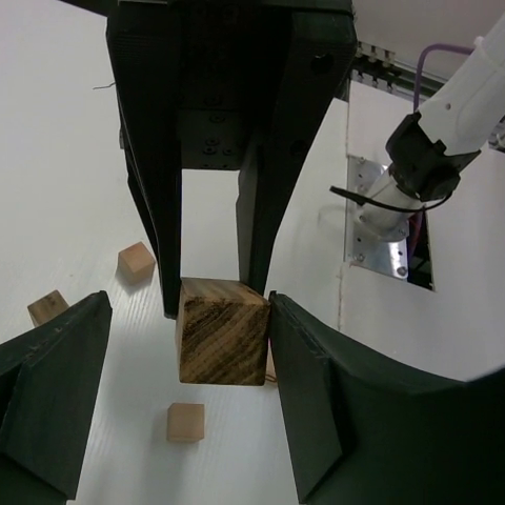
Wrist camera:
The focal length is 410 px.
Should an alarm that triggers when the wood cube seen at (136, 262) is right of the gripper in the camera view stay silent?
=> Yes
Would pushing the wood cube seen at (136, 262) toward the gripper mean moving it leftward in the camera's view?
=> No
